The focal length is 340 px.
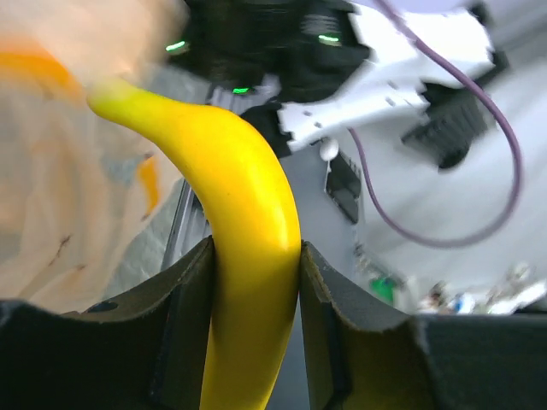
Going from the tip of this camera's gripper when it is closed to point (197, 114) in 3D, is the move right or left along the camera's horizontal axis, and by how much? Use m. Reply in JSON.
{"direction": "left", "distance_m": 0.022}

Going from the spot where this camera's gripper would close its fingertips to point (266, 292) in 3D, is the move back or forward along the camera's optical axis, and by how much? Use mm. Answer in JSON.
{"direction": "back", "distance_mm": 25}

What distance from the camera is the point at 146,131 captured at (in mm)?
129

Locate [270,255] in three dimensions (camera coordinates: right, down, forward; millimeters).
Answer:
(-1, 18, 123)

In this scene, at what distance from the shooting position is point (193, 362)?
0.101 meters

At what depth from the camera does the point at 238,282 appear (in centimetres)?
12.4

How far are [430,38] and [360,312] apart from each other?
352 mm

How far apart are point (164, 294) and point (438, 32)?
378mm

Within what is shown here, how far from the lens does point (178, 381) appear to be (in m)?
0.085

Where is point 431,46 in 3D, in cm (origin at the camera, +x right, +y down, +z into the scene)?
(16.0, -16.2, 33.3)

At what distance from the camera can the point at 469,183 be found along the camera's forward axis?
2.830 ft

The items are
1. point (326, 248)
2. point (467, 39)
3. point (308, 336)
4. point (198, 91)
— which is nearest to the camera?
point (308, 336)

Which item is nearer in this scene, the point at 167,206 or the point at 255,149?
the point at 255,149

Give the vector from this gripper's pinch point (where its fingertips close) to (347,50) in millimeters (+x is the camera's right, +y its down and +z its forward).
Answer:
(70, -151, 135)

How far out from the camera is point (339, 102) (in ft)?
1.480

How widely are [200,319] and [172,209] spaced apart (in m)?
0.389

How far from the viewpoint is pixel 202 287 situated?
11.3cm

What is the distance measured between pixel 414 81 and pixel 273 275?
39.5 centimetres

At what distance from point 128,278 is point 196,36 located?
11.16 inches

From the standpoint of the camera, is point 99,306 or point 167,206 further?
point 167,206

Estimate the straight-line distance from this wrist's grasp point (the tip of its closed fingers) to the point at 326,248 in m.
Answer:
0.643

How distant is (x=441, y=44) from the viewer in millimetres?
337

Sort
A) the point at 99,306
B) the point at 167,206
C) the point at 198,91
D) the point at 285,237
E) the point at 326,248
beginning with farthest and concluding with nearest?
the point at 326,248 → the point at 198,91 → the point at 167,206 → the point at 285,237 → the point at 99,306

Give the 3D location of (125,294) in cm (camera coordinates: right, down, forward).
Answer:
(-3.8, 2.2, 8.5)

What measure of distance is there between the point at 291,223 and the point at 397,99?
379 millimetres

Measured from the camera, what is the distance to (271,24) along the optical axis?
22.8cm
